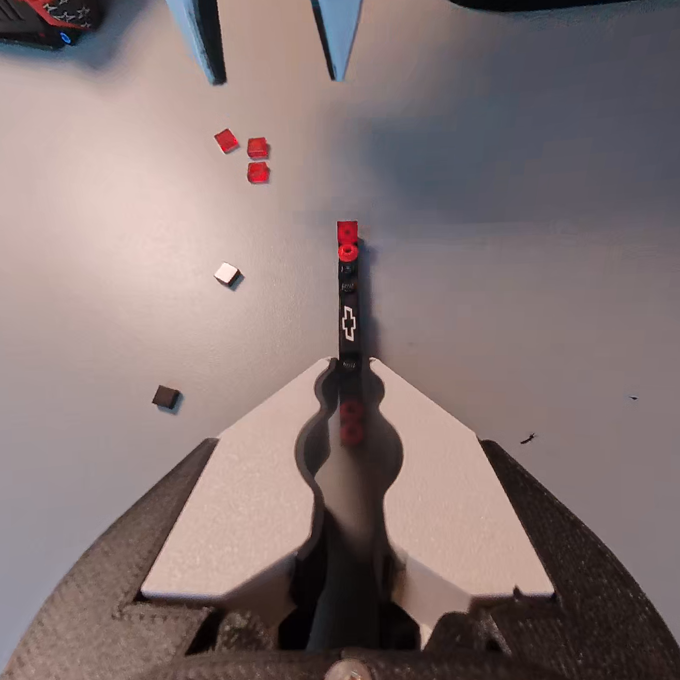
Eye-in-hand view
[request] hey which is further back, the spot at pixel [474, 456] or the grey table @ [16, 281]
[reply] The grey table @ [16, 281].
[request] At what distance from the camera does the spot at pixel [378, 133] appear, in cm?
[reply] 20.3 cm.
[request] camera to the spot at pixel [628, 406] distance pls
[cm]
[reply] 13.7 cm.
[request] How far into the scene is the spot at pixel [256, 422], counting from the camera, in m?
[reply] 0.099 m.
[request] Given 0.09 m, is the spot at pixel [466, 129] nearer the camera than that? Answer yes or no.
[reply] No.
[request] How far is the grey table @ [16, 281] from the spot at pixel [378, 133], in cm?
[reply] 17.6 cm.
